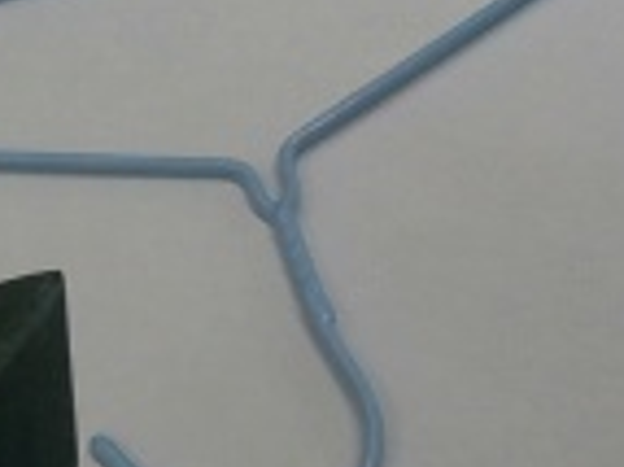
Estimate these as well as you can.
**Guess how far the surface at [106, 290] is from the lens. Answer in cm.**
Looks like 22.4 cm.

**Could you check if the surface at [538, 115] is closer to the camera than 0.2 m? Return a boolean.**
False

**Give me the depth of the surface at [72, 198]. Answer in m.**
Its depth is about 0.243 m.

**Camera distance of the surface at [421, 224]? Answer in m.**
Its depth is about 0.224 m.

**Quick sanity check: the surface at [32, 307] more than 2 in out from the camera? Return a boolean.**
True

